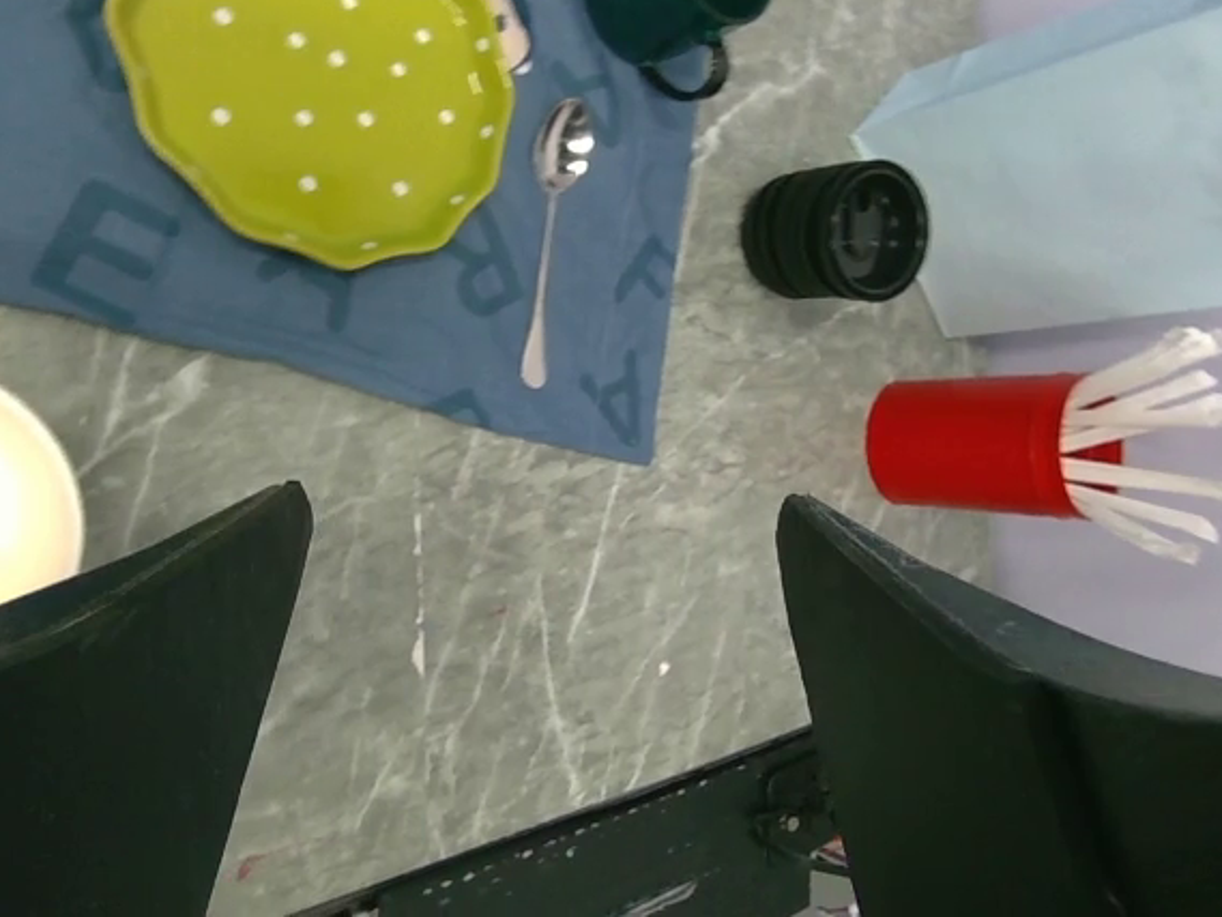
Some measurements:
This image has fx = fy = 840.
**Facing the same way as the lens, would the light blue paper bag at pixel (1083, 153) be off to your left or right?
Options: left | right**
right

**Does the cup lie within pixel columns width / 2 to width?
Options: yes | no**
yes

